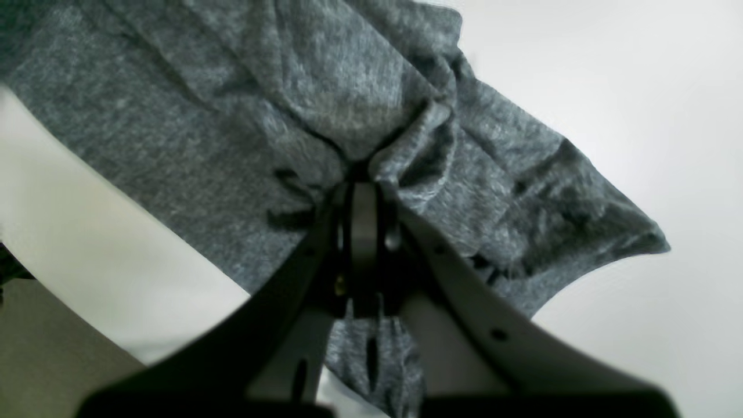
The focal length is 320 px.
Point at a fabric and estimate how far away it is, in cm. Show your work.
Location: (223, 102)
Edge pixels: (43, 123), (595, 168)
Apparent span = sqrt((595 - 43)**2 + (168 - 123)**2) = 554 px
Physical span ~ 28.2 cm
Distance from the camera = focal length * physical span / apparent span = 320 * 28.2 / 554 = 16.3 cm
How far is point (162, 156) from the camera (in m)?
0.154
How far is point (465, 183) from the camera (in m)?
0.168
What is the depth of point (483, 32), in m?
0.175
